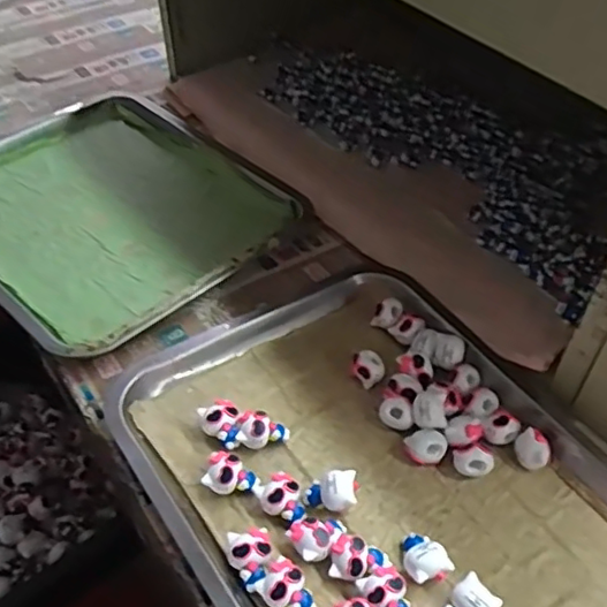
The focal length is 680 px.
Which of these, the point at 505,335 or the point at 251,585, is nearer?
the point at 251,585

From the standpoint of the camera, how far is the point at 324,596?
38.2 cm

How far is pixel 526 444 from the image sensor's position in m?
0.439

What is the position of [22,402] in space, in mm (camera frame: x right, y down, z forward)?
(-315, 113, 771)

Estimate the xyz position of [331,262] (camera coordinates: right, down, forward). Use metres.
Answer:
(0.024, -0.034, 0.591)

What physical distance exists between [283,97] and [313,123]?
56 mm

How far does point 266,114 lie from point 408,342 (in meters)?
0.342

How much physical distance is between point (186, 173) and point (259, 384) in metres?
0.265

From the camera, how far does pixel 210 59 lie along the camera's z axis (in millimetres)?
800

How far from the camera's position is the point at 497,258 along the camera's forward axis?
0.575m

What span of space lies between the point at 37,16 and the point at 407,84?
1.796ft

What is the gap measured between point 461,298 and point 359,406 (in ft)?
0.418

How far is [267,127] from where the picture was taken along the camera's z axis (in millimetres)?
731

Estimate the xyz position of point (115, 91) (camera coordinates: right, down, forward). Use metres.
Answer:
(-0.207, -0.231, 0.792)

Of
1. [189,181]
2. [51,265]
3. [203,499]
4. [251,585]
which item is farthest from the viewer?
[189,181]

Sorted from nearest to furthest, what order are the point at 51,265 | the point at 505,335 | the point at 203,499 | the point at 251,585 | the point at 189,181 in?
the point at 251,585
the point at 203,499
the point at 505,335
the point at 51,265
the point at 189,181

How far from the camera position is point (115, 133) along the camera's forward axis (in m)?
0.730

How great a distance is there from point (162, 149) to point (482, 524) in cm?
48.3

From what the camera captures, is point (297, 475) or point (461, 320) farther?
point (461, 320)

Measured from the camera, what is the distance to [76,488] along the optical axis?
646 millimetres

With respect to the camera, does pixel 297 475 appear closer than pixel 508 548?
No

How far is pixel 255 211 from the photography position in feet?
2.032

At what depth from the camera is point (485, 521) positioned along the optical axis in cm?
41.9
